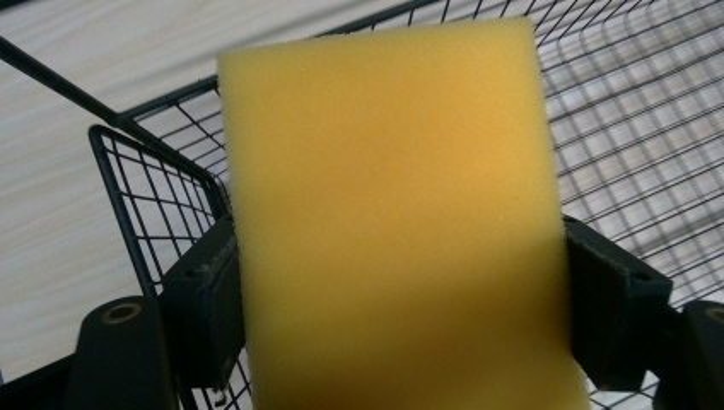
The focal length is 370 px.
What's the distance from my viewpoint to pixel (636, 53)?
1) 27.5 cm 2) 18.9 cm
2)
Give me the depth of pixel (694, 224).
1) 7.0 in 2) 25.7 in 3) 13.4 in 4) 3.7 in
1)
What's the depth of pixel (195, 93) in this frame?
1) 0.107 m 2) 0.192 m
1)
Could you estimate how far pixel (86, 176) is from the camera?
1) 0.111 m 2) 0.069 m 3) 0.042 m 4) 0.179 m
4)
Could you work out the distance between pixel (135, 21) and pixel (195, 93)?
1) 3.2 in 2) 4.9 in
2)
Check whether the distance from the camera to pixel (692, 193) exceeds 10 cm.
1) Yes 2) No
1)
